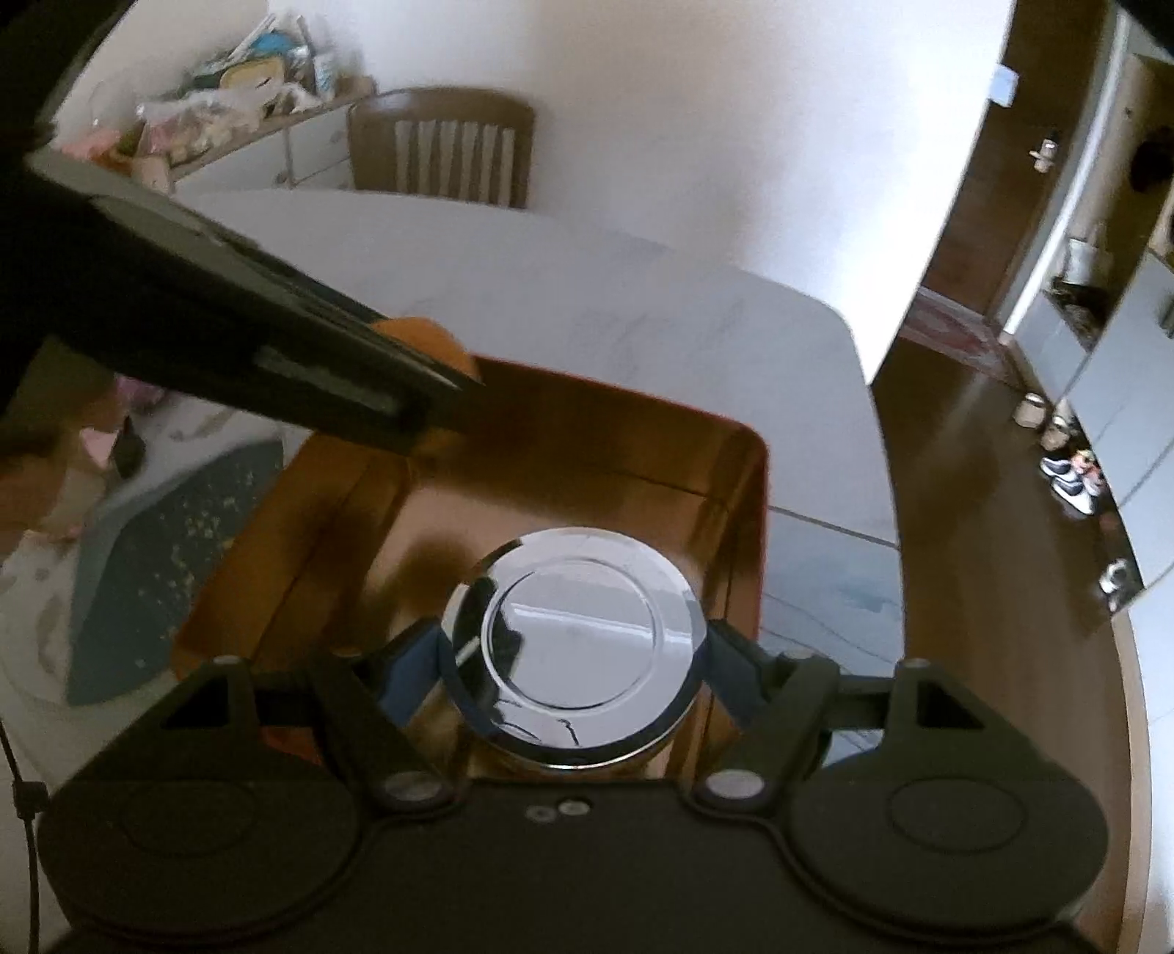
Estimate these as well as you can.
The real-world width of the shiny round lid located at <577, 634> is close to 6.2 centimeters.
